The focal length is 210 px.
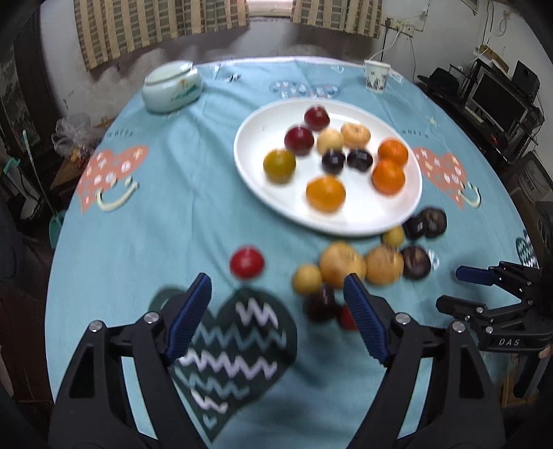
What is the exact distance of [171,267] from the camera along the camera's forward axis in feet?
0.632

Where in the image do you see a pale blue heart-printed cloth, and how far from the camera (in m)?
(166, 214), 0.224 m

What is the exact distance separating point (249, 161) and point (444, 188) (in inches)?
12.36

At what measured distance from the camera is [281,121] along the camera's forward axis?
30.9 cm

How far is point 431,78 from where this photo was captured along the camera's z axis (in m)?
0.811

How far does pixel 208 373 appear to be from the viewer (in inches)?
5.50

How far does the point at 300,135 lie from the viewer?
253 mm

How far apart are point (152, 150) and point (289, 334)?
320 mm

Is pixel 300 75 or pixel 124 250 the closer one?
pixel 124 250

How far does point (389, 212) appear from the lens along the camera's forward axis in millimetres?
227

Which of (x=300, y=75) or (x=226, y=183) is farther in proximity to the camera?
(x=300, y=75)

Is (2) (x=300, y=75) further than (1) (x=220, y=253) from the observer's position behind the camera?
Yes

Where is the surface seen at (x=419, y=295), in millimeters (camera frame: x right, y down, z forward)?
(157, 84, 183)

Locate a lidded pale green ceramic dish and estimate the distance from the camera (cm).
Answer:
(172, 86), 31.0 cm

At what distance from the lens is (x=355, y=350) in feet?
0.512

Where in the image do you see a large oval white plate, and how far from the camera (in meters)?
(263, 180), 0.248 meters

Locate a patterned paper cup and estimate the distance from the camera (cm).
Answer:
[377, 76], 40.1 cm

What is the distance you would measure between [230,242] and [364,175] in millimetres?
193

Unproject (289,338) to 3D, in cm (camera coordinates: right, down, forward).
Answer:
(1.1, 10.4, 16.3)

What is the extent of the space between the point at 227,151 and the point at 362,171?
0.611ft

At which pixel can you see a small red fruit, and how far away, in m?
(247, 261), 0.180 m

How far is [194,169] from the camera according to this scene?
263mm
